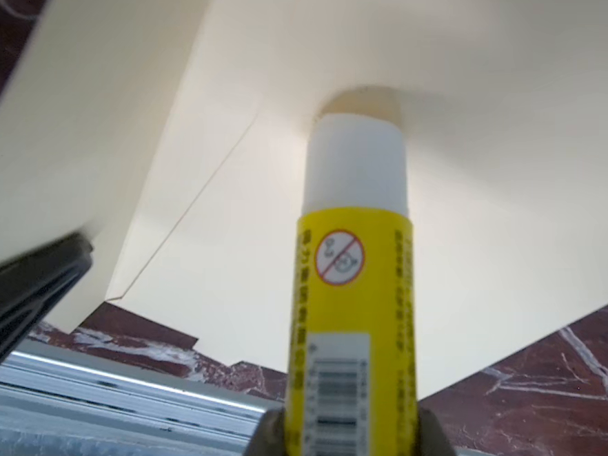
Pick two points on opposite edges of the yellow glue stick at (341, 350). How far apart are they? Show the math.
True size ≈ 2.3 cm
Opposite edges: (291, 350), (413, 350)
Size in pixels = 413 − 291 = 122 px
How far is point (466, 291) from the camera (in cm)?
15.9
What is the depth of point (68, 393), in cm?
24.1
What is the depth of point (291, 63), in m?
0.101
